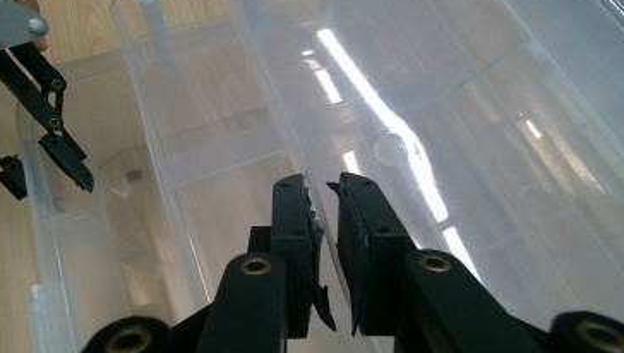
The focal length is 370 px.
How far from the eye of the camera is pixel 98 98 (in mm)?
257

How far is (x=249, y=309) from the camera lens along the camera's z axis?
5.8cm

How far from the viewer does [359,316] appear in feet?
0.272

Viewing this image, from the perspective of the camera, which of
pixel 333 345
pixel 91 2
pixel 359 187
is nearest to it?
pixel 359 187

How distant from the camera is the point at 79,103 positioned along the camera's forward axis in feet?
0.815

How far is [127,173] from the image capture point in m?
0.307

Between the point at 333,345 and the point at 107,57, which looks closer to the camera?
the point at 107,57

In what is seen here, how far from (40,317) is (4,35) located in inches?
5.11

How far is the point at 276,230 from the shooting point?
0.264ft

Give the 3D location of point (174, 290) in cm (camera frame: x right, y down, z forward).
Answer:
(-10.5, 8.6, 27.4)

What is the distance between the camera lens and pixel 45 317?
0.169m

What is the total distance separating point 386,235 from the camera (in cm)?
7.7

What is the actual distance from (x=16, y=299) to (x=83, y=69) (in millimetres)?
176

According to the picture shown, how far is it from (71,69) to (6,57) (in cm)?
3.9

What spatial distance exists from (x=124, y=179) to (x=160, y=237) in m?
0.062

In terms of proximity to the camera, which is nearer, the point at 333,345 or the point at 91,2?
the point at 333,345

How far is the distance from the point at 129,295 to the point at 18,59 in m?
0.173

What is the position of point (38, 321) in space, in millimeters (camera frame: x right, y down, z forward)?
(-131, 69, 168)

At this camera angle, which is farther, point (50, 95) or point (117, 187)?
point (117, 187)

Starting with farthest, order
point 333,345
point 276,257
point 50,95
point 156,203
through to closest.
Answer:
1. point 156,203
2. point 333,345
3. point 50,95
4. point 276,257

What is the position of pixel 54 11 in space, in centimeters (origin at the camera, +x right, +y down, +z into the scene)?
(-26.6, -17.1, 36.7)

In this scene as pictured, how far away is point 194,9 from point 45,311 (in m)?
0.330

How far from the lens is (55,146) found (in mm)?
211
